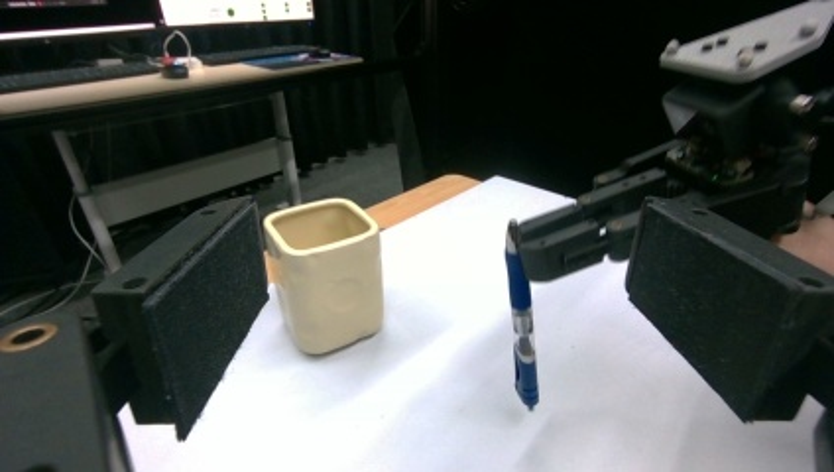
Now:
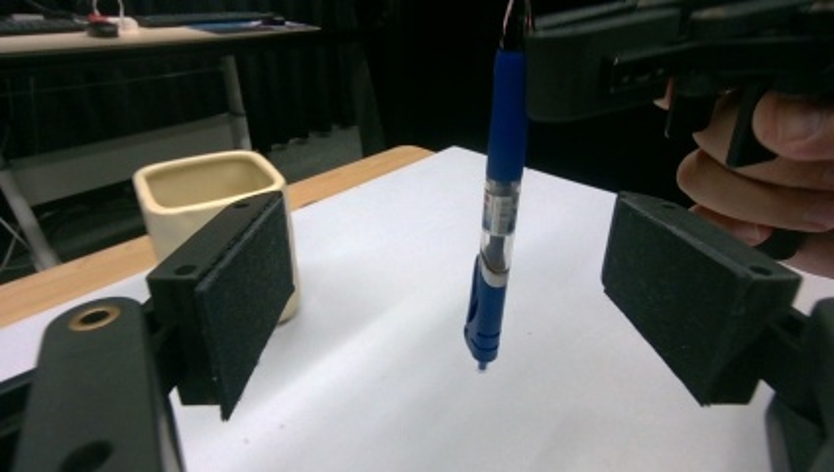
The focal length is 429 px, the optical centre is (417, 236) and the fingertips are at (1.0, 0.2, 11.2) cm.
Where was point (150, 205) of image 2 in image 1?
[284, 247]
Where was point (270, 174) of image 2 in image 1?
[365, 219]
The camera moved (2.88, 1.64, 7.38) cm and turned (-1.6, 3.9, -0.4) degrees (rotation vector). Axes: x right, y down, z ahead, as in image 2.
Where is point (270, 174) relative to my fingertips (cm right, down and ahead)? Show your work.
Same point in image 1: (365, 219)
Lens distortion: small
With the camera's turn undone = (365, 219) rotated by (1.6, -3.9, 0.4) degrees = (335, 206)
Disparity in x = 335 - 270 = 65 px
Pixels from centre = 335 - 417 = -82 px
Depth = (focal length * move right - pixels from centre * move ahead) / disparity = (429 * 2.88 - (-82) * 7.38) / 65 = (1235.52 - (-605.16)) / 65 = 1840.68 / 65 = 28.3 cm
Right of the camera = (x - centre x) * depth / focal length = (270 - 417) * 28.3 / 429 = -9.7 cm
Down from the camera = (y - centre y) * depth / focal length = (174 - 236) * 28.3 / 429 = -4.1 cm
From the fingertips = (right, down, depth) - fingertips = (-9.7, -4.1, 28.3) - (1.0, 0.2, 11.2) = (-10.7, -4.3, 17.1) cm
Would the fingertips close on that exact spot? no
